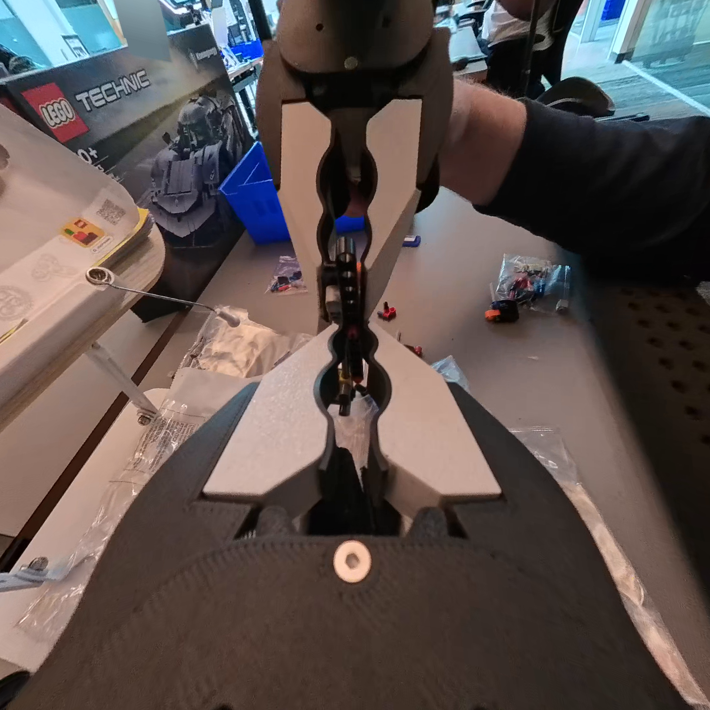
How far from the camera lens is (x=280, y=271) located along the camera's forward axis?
46.7 cm

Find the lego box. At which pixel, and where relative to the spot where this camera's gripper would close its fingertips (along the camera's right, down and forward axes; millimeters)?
[127, 115], offset (-272, -270, 203)

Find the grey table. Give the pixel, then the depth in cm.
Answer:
(480, 346), 30.9 cm

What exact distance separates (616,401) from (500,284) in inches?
6.42

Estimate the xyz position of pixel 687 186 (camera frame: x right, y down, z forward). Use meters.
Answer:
(0.266, -0.135, 0.238)

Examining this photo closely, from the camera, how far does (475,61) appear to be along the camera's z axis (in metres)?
1.295

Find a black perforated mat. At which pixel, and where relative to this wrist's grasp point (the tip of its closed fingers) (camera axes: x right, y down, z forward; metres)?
(653, 346), offset (0.249, 0.008, 0.097)

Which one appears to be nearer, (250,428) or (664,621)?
(250,428)

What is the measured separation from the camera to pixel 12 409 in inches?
6.12

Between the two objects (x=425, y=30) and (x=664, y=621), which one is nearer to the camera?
(x=425, y=30)

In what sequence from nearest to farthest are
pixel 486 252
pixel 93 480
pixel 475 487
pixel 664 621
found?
1. pixel 475 487
2. pixel 664 621
3. pixel 93 480
4. pixel 486 252

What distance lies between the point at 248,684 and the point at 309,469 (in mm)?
34

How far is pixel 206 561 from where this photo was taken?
49mm

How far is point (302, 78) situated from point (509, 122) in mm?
172

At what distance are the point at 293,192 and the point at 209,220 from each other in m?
0.433

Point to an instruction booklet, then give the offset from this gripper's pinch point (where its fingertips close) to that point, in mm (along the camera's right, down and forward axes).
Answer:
(58, 269), offset (-173, -35, 22)

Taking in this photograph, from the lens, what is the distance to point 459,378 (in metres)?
0.285

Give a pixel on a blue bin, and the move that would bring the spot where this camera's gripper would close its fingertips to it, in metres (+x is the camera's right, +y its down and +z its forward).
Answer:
(255, 203), offset (-0.155, -0.221, 0.314)

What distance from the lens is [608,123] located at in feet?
0.791

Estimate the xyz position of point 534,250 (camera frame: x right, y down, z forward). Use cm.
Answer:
(23.2, -13.6, 38.5)

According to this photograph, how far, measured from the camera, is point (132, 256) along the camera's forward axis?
0.695ft

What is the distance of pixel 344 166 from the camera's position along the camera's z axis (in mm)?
161
